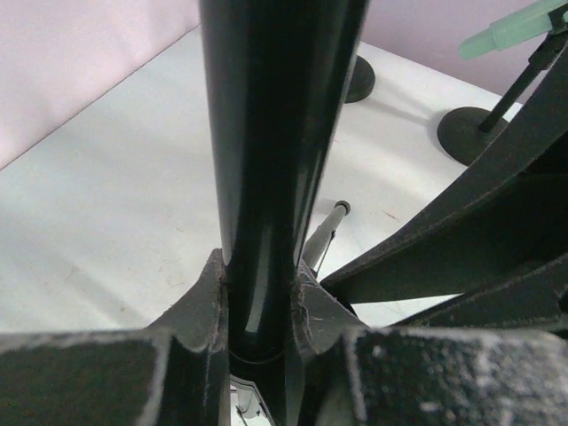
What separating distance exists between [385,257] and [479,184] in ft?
0.129

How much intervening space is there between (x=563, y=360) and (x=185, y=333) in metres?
0.059

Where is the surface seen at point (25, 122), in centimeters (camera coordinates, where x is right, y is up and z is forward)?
(-31.7, 11.0, 45.2)

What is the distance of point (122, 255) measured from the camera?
40.4 cm

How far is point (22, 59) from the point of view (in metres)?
0.417

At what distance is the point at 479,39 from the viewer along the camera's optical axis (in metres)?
0.427

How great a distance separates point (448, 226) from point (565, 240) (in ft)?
0.128

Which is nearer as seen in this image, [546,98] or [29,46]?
[546,98]

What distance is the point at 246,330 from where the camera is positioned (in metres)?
0.097

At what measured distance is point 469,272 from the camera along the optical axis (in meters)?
0.149

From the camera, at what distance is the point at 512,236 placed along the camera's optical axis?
0.136 metres

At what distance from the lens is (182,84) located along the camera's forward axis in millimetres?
561

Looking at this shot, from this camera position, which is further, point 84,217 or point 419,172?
point 419,172

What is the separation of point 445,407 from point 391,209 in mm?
457

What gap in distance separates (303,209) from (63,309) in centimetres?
38.2

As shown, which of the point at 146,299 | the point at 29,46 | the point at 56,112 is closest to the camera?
the point at 146,299

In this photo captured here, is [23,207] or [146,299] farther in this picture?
[23,207]

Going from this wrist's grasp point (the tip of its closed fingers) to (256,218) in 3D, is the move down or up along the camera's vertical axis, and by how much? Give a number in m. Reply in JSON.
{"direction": "up", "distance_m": 0.017}

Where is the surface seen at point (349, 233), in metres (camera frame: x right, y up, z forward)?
(0.075, -0.024, 0.445)

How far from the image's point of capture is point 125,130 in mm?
501

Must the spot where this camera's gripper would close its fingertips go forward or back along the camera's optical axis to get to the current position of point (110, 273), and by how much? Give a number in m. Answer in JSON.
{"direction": "forward", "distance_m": 0.243}

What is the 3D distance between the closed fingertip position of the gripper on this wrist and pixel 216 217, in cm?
30.1

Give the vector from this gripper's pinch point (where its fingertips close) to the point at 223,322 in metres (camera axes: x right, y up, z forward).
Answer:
(-0.007, -0.006, -0.066)

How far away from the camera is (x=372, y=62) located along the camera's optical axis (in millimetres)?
632

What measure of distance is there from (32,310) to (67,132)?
24.0 cm

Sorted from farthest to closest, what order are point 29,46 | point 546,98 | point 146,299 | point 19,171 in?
point 19,171 > point 29,46 > point 146,299 > point 546,98

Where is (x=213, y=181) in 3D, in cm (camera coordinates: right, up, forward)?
(-8.8, 3.9, 47.1)
